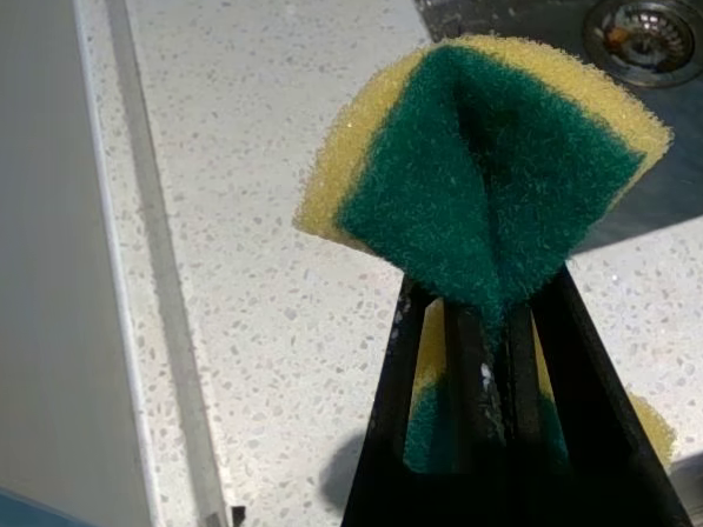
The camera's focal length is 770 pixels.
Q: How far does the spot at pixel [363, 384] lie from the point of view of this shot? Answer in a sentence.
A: In camera coordinates, the spot at pixel [363, 384] has a depth of 320 millimeters.
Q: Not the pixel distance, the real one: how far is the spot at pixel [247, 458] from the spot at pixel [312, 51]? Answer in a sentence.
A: The distance of the spot at pixel [247, 458] from the spot at pixel [312, 51] is about 222 millimeters.
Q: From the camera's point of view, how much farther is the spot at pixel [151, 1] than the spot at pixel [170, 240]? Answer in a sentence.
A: The range offset of the spot at pixel [151, 1] beyond the spot at pixel [170, 240] is 87 millimeters.
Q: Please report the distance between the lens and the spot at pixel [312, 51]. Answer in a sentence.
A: Looking through the camera, the spot at pixel [312, 51] is about 419 millimeters away.
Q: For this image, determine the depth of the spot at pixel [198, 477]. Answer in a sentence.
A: From where the picture was taken, the spot at pixel [198, 477] is about 280 millimeters away.
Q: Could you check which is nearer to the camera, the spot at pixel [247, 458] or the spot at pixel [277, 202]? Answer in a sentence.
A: The nearer to the camera, of the spot at pixel [247, 458] and the spot at pixel [277, 202], is the spot at pixel [247, 458].
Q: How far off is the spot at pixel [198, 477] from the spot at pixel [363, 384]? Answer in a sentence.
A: The spot at pixel [198, 477] lies at a distance from the spot at pixel [363, 384] of about 77 millimeters.
